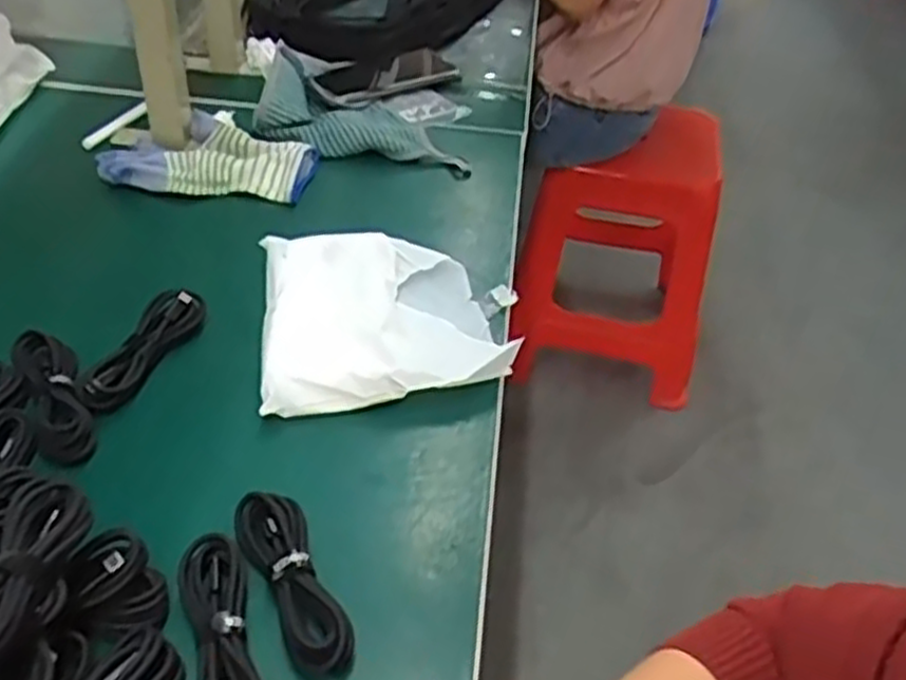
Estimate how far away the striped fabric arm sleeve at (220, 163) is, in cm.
73.7
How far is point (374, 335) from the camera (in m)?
0.59
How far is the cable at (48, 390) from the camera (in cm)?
53.3
